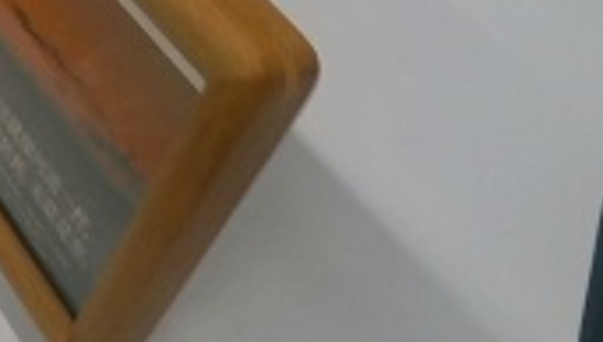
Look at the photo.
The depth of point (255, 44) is 0.16 m.
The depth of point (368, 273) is 0.26 m.
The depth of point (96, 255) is 0.20 m.
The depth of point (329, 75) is 0.30 m.
